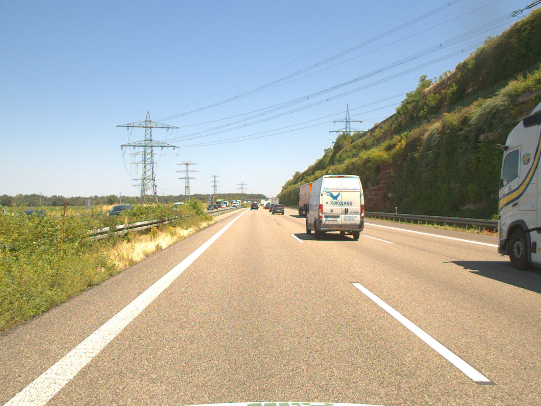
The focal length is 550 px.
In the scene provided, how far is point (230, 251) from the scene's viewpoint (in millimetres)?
17500

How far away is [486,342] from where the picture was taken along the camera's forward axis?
238 inches

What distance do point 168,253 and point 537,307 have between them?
10.7 meters

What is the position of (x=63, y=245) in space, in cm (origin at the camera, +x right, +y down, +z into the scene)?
(-394, 76, 1033)

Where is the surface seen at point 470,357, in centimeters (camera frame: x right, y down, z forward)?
(202, 148, 556)

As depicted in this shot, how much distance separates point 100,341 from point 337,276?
6531mm

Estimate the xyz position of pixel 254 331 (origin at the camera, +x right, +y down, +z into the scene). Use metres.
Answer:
(-0.20, 1.47, 6.53)

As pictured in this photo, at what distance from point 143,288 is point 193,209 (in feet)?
98.0

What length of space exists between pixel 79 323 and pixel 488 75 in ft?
178

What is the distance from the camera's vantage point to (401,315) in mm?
7910

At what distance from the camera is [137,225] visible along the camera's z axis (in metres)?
21.2

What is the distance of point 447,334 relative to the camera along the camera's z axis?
21.3 ft

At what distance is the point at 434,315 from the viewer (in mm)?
7668

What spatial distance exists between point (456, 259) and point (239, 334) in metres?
10.7

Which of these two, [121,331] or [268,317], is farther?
[268,317]

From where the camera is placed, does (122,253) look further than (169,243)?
No

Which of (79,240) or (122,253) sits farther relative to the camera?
(122,253)

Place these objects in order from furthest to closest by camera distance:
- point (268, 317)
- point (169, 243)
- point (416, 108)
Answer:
point (416, 108) > point (169, 243) > point (268, 317)

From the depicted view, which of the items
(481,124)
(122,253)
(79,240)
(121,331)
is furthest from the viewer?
(481,124)

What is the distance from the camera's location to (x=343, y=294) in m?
9.29

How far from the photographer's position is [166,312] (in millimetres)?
7623

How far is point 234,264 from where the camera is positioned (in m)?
13.6

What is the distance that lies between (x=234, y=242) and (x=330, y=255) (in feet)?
19.7
